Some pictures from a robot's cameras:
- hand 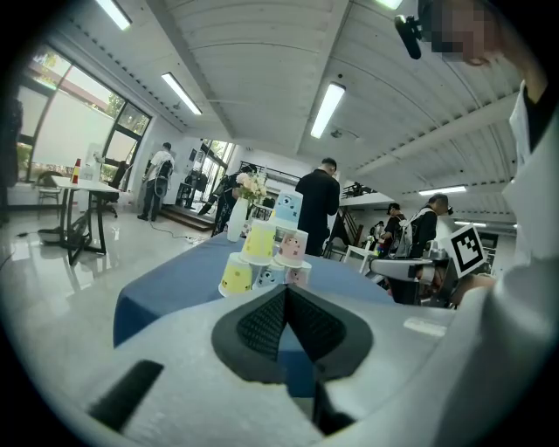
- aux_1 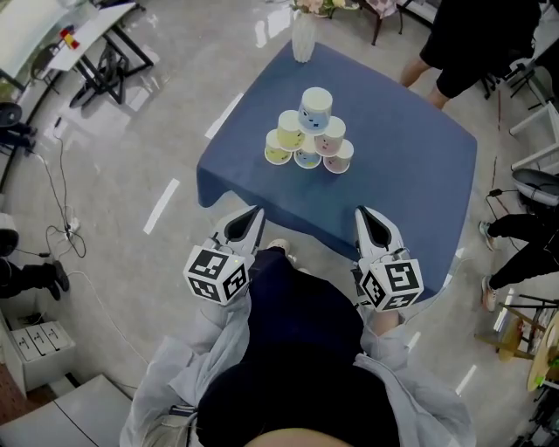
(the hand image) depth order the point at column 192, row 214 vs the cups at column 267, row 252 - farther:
The point at column 192, row 214
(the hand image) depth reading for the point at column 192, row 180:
4.51 meters
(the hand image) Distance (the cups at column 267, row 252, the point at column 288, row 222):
0.08 meters
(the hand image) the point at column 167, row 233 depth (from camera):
2.09 meters
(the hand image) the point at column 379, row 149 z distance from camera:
2.25 meters
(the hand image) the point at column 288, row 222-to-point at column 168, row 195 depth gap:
3.00 meters
